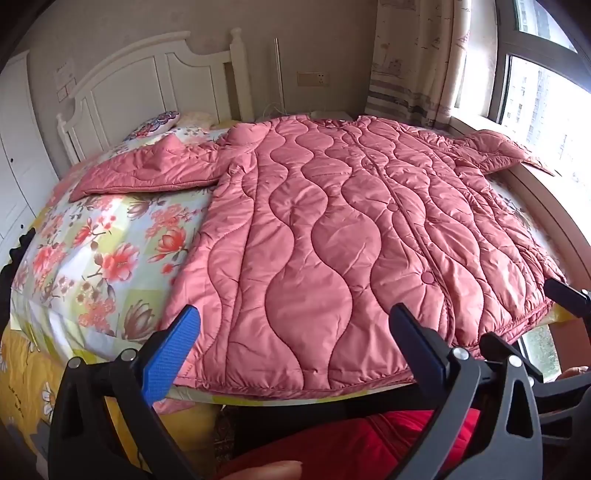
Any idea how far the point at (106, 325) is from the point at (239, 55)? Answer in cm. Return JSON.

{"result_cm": 130.3}

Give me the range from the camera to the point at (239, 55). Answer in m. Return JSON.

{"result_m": 0.884}

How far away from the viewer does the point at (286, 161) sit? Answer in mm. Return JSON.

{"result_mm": 381}

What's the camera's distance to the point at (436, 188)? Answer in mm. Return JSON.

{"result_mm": 313}

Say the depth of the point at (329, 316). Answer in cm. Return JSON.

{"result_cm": 19.1}

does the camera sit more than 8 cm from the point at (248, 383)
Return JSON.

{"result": true}

